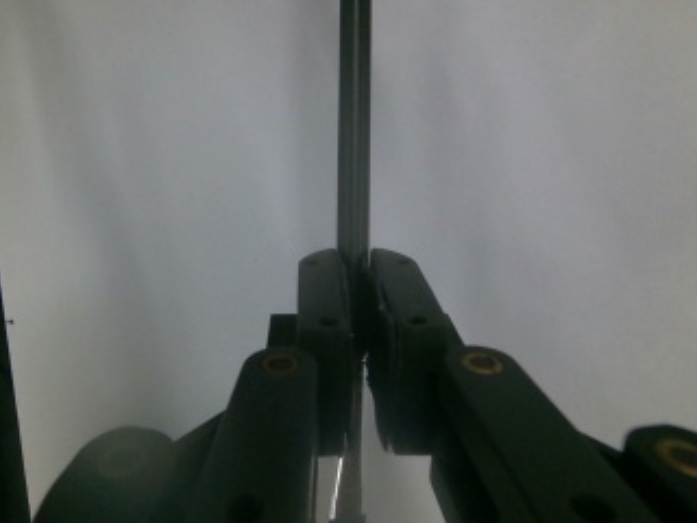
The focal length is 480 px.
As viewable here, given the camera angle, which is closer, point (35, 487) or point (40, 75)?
point (35, 487)

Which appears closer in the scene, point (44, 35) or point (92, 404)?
point (92, 404)

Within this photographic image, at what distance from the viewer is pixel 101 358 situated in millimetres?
157

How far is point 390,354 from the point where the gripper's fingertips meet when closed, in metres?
0.038

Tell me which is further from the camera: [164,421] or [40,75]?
[40,75]

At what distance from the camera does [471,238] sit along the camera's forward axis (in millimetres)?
159

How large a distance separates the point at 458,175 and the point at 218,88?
92mm

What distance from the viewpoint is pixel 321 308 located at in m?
0.081

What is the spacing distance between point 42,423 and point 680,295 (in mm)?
213

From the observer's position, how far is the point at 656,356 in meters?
0.151

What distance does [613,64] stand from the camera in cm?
16.8

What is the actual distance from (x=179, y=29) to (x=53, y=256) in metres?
0.098

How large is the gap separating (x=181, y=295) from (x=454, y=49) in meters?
0.129

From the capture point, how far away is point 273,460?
0.051 m

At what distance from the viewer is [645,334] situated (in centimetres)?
15.3

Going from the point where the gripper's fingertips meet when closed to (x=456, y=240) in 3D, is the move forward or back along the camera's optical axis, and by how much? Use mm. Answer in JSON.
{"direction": "forward", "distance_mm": 47}

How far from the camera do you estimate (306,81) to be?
0.171m

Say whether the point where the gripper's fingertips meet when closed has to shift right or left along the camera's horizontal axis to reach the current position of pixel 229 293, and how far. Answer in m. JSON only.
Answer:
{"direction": "left", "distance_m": 0.041}

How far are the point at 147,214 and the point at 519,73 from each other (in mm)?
140

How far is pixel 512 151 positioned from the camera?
0.164 metres

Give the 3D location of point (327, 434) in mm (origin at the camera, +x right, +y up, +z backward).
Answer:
(-4, -29, -78)

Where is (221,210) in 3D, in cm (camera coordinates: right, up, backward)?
(-4.5, 1.8, -16.4)

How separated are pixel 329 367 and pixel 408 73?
5.05 inches

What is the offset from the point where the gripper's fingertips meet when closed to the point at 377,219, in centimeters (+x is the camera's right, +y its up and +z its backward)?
(0.9, 2.1, -4.9)

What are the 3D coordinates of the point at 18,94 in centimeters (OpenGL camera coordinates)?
(-13.0, 6.6, -17.6)
